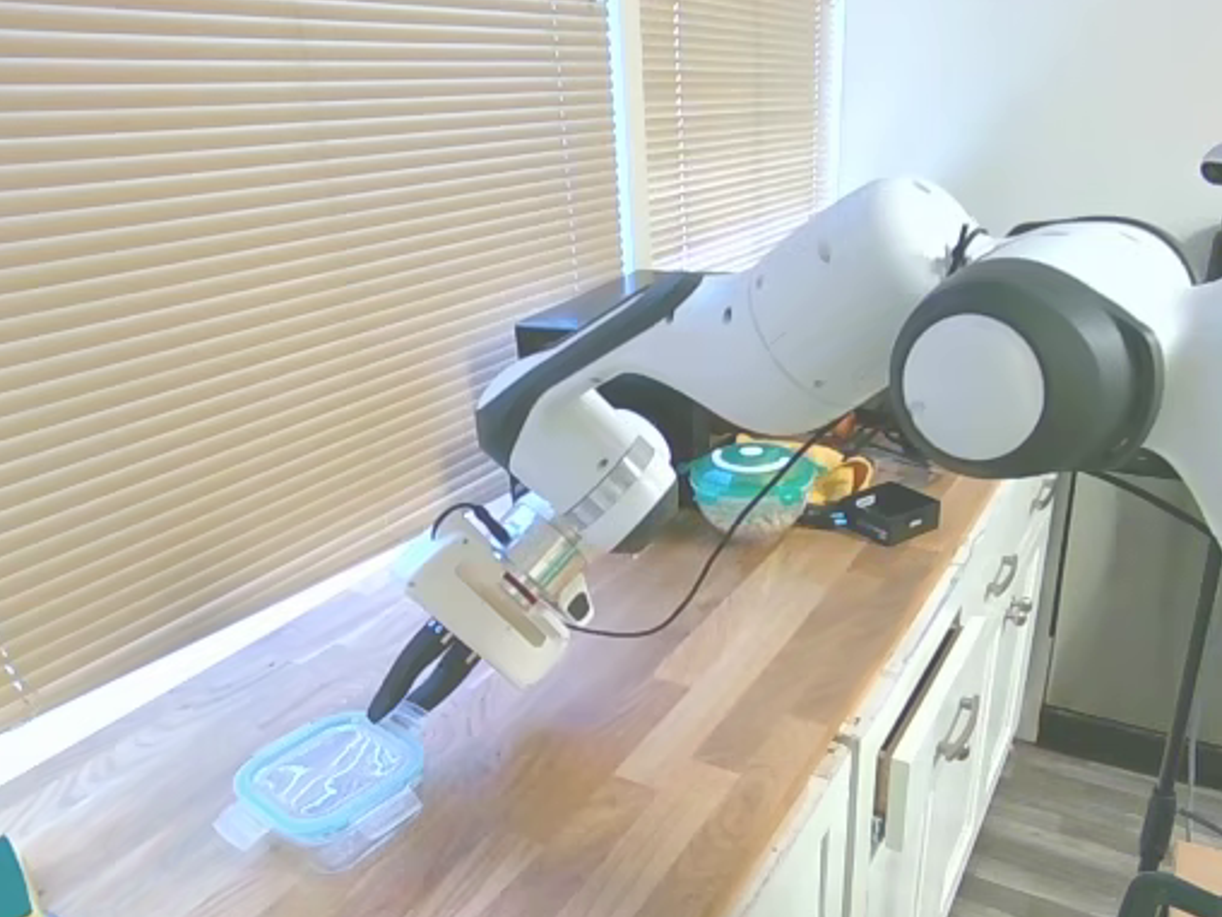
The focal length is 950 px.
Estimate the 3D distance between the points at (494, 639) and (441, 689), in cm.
6.4
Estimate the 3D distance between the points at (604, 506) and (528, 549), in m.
0.105
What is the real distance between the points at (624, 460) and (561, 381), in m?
0.087
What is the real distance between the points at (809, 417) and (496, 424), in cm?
24.9
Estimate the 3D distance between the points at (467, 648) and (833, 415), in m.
0.406
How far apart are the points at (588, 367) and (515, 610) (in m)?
0.269
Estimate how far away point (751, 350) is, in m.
0.585
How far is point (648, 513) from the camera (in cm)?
75.1
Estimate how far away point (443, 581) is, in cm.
78.5
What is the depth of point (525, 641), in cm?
87.4
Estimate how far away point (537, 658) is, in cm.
89.3
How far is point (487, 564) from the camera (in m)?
0.808
